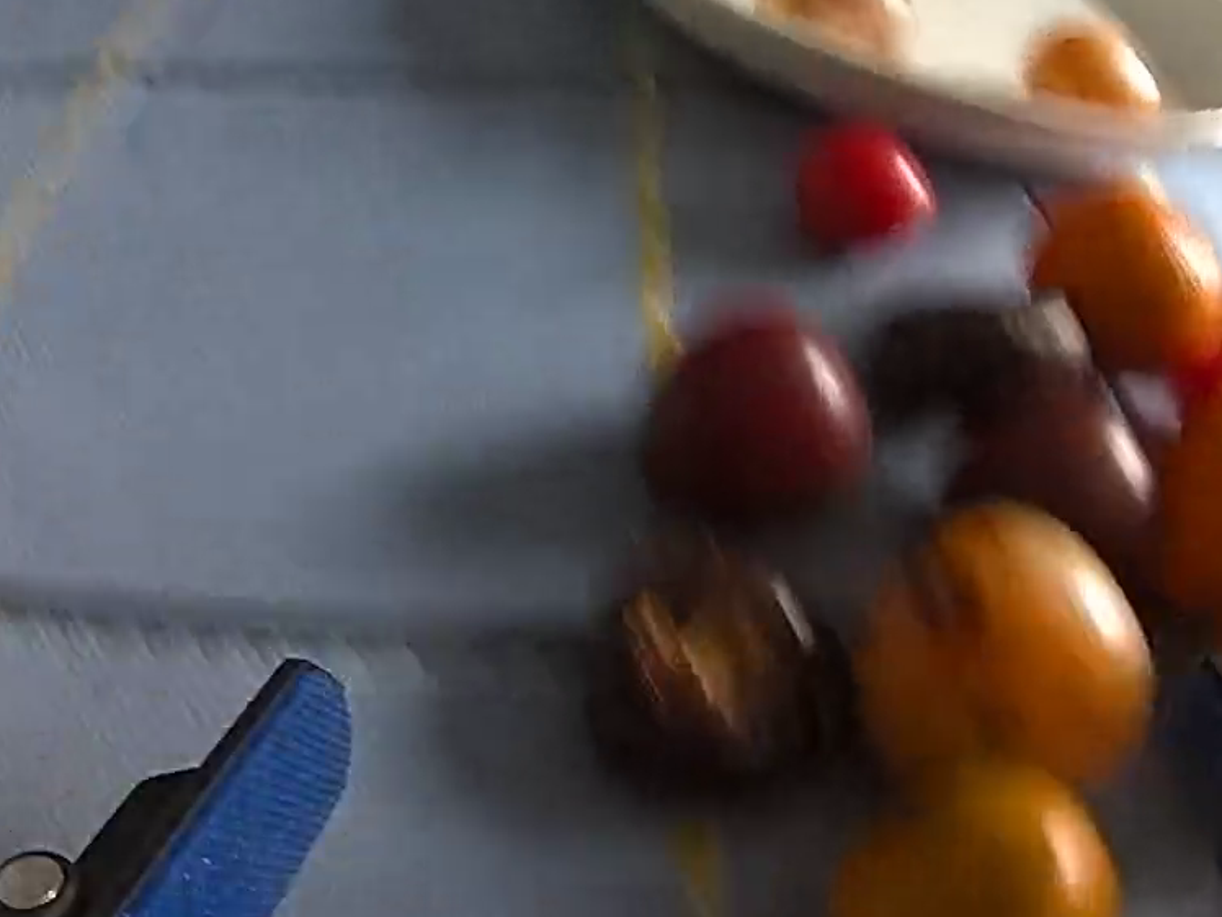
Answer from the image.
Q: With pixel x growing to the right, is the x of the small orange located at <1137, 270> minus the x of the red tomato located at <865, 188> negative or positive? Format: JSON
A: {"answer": "positive"}
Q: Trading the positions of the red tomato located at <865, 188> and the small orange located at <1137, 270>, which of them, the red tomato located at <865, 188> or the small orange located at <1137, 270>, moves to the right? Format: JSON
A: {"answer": "the red tomato"}
